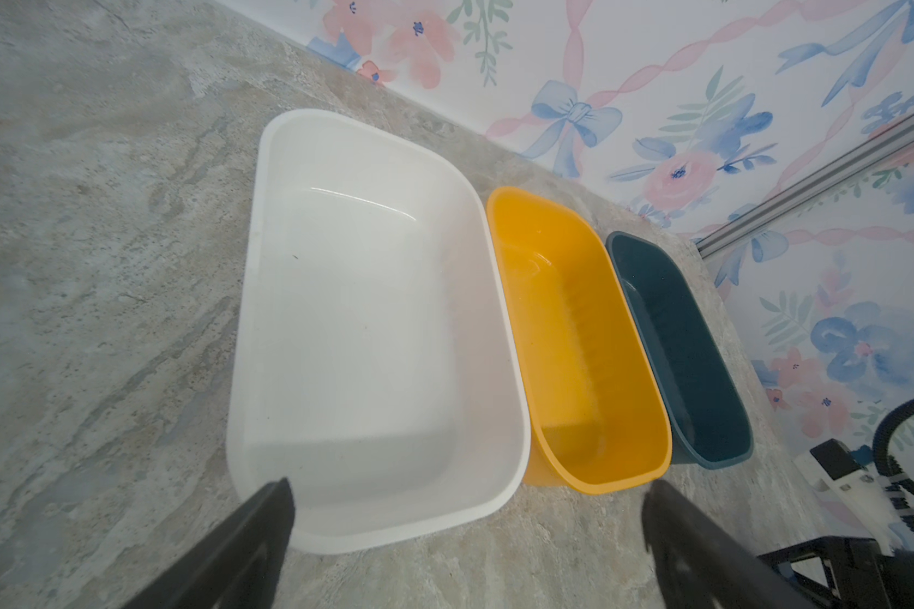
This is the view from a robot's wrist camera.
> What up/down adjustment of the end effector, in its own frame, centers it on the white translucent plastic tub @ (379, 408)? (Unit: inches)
Down by 3.5 in.
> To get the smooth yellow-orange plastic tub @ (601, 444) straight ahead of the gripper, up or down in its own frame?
Down.
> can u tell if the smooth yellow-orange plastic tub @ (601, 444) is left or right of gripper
Right.
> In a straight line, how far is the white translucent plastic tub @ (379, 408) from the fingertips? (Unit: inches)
6.5 in.
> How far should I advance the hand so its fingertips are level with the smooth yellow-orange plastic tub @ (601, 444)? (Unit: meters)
0.187 m.
